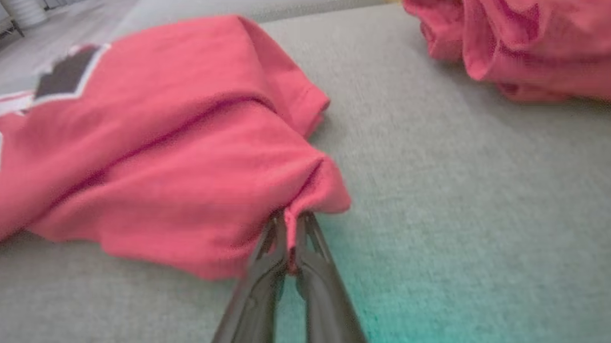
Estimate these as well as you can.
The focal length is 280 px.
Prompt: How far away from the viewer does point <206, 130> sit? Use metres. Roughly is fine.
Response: 0.11 metres.

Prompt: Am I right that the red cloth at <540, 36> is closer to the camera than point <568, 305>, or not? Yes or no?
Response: No.

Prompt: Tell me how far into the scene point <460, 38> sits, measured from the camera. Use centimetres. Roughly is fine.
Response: 17 centimetres.

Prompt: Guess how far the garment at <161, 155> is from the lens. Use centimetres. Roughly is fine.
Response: 11 centimetres.

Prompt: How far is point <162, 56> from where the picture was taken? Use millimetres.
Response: 132 millimetres.

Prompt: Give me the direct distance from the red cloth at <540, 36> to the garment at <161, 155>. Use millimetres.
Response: 170 millimetres.

